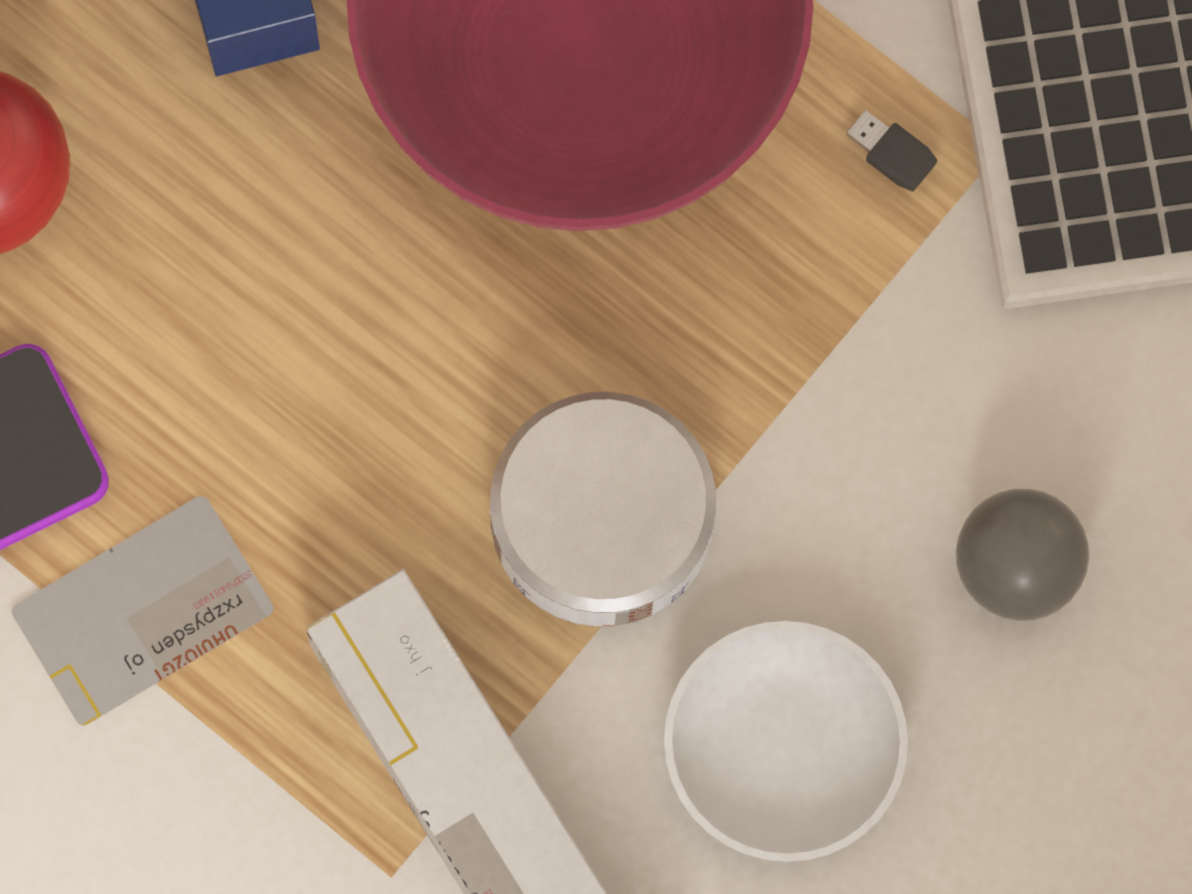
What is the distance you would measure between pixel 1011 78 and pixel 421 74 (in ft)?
0.75

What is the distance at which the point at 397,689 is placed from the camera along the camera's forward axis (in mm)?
1649

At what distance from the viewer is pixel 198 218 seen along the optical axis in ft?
5.67

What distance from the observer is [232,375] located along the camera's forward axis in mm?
1715

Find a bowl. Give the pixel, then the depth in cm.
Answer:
(786,741), 168.0 cm

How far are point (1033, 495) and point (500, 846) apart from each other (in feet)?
0.78

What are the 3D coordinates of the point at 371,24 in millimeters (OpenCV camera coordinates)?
(-86, -162, 1706)

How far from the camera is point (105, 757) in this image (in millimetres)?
1679

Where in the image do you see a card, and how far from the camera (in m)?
[142,610], 1.691 m

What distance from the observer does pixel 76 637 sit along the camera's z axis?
1.69 m

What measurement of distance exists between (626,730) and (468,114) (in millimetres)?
249

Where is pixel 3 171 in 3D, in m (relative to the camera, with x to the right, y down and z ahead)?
(-0.222, -0.103, 1.668)

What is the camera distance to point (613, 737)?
1.68 meters

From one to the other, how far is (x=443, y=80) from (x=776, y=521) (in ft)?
0.71

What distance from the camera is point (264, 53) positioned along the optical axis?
5.681 feet

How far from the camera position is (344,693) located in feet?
5.45
